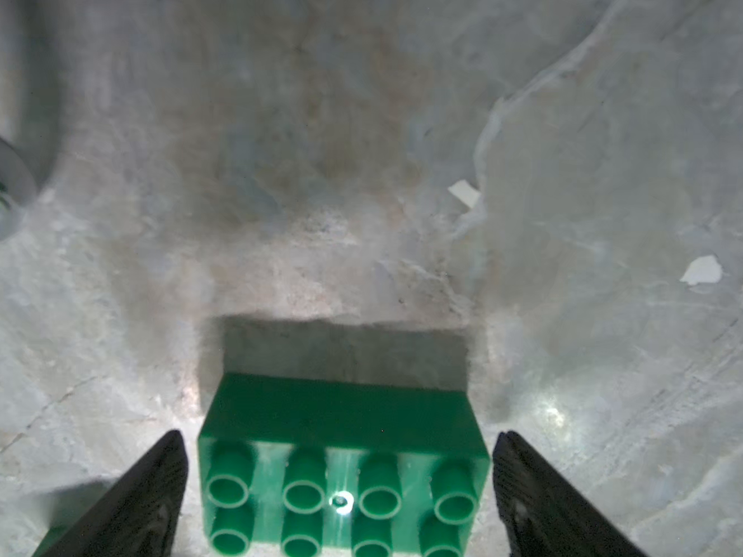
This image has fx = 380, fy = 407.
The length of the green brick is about 2.5 in.
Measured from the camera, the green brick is 3.4 in away.
